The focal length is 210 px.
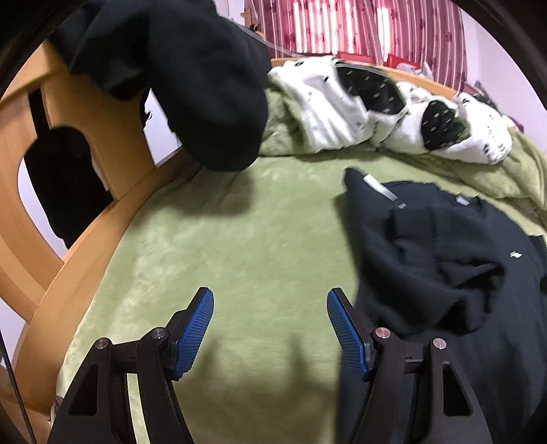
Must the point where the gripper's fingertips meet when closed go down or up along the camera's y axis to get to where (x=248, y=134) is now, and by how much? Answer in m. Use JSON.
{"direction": "up", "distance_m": 0.156}

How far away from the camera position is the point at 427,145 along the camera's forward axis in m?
0.36

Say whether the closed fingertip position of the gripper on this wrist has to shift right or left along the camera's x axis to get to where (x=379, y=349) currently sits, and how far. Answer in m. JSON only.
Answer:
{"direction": "right", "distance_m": 0.042}

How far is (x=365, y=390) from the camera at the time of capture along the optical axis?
12.6 centimetres

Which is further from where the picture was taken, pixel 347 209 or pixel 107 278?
pixel 347 209

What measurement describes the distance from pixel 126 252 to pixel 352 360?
31.6 centimetres

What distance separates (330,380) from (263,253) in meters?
0.17

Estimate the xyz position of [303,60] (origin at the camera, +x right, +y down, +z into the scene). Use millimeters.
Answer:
(82, -446, 386)

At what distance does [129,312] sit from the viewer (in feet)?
0.65

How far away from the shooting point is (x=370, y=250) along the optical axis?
21.0 centimetres

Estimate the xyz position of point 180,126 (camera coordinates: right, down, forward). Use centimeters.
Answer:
(-11.0, -13.6, 21.5)

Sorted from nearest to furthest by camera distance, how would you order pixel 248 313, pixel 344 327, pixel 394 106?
pixel 344 327 → pixel 248 313 → pixel 394 106

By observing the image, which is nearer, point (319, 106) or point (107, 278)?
point (107, 278)

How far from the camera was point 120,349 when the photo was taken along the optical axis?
6.3cm

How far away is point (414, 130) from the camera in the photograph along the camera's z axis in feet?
1.19

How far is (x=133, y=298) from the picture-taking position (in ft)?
0.70

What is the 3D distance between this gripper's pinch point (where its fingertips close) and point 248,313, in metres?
0.09

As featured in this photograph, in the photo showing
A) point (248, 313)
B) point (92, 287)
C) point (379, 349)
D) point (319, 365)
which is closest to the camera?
point (379, 349)

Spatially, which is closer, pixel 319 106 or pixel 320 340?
pixel 320 340

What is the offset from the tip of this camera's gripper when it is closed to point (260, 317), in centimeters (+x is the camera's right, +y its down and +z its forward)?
(-1.0, 4.4, 6.8)

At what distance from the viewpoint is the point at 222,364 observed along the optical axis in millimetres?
164

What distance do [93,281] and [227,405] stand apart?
26.3 centimetres

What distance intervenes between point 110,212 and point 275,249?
266 mm

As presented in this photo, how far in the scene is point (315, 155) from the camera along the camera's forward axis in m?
0.46

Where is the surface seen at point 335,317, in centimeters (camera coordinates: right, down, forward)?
(3.4, 4.1, 10.0)

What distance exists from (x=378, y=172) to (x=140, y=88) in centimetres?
45.6

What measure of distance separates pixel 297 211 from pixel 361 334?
0.25 m
